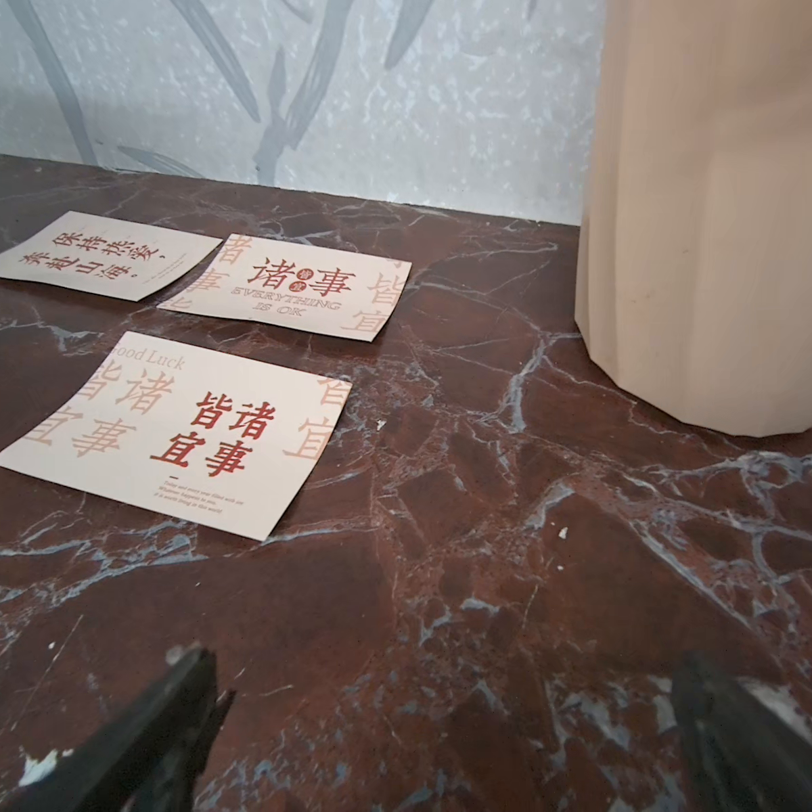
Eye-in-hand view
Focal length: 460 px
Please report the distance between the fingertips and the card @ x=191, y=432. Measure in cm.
~19.4 cm
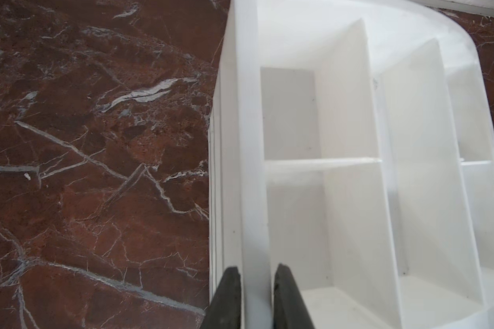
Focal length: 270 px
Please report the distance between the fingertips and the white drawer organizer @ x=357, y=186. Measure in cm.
~6.2 cm
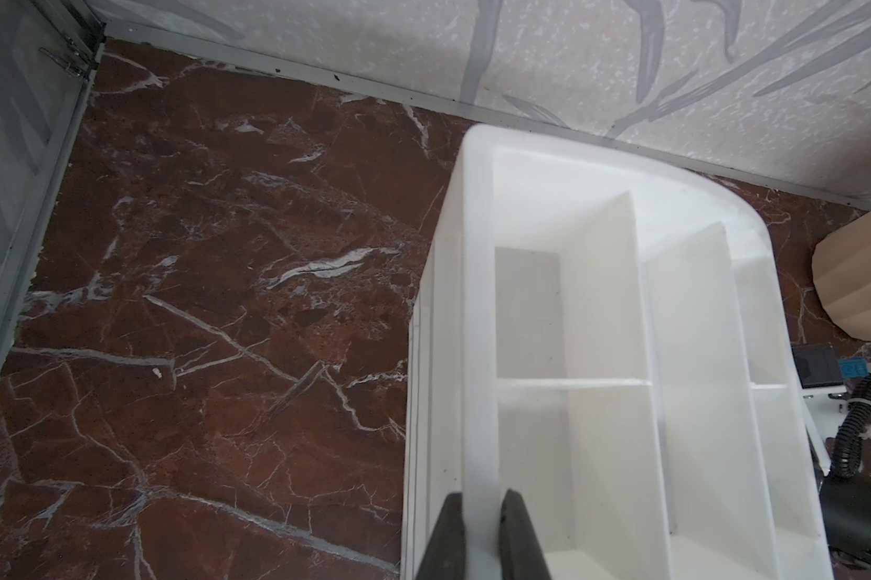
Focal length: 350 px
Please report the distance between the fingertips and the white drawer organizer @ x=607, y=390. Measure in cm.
~6.5 cm
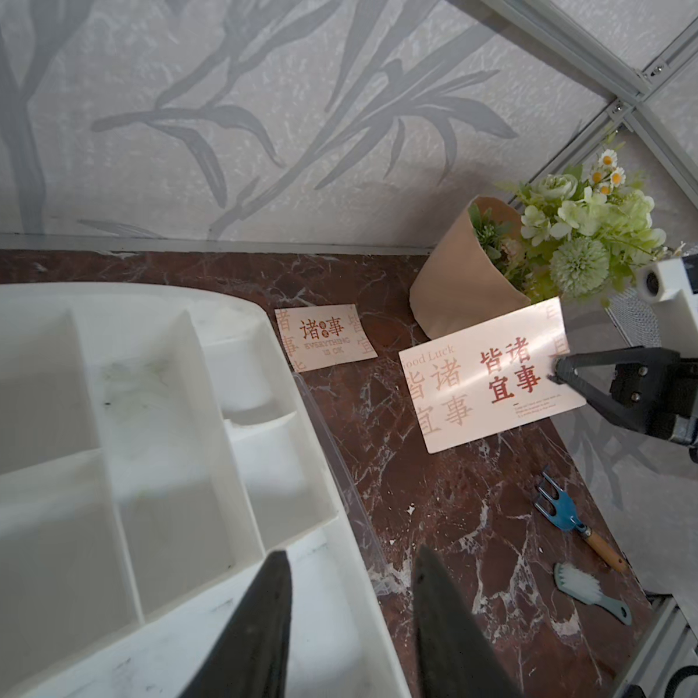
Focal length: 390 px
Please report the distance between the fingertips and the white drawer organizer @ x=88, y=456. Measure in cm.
~11.6 cm
